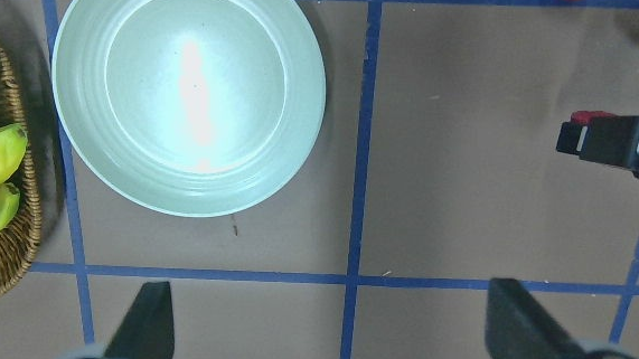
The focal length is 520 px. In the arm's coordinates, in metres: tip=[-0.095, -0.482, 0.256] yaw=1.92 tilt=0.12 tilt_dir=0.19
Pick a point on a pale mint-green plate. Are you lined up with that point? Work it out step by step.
Pale mint-green plate: at (188, 69)
Spot straight below the gripper: (319, 112)
Offset right in the image ≈ -0.098 m
Offset up in the image ≈ 0.030 m
Image right, in the arm's axes = (cos(yaw), sin(yaw)) = (cos(1.92), sin(1.92)) = (-0.342, 0.940)
Image up, in the arm's axes = (-sin(yaw), cos(yaw)) = (-0.940, -0.342)
Move = offset right * image right + offset up * image up = -0.098 * (-0.342, 0.940) + 0.030 * (-0.940, -0.342) = (0.005, -0.102) m
Goal = tip + move = (-0.095, -0.482) + (0.005, -0.102) = (-0.090, -0.584) m
Length of the move = sqrt(0.005^2 + (-0.102)^2) = 0.102 m
Lined up (within 0.02 m)? 0.102 >= 0.02, so no
